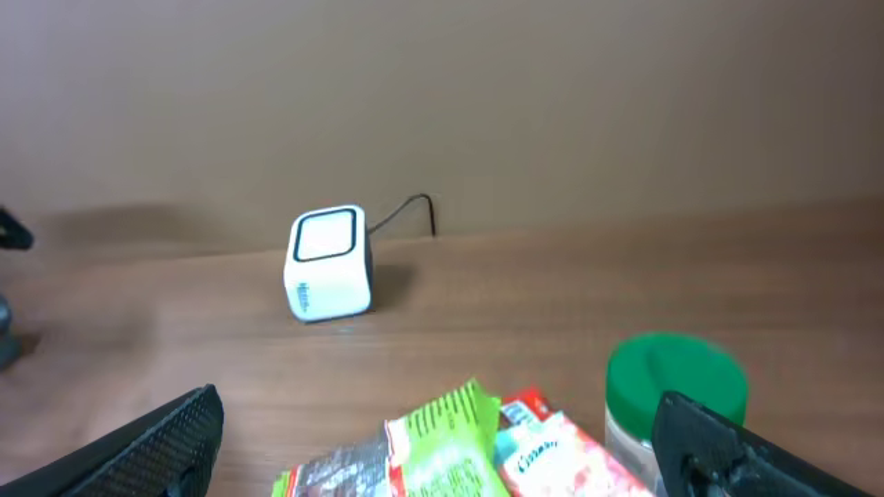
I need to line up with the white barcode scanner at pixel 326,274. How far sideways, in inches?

Around 4.7 inches left.

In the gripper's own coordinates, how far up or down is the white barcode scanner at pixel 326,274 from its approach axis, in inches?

The gripper should go 5.9 inches down.

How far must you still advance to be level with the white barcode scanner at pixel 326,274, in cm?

Approximately 34.5 centimeters.

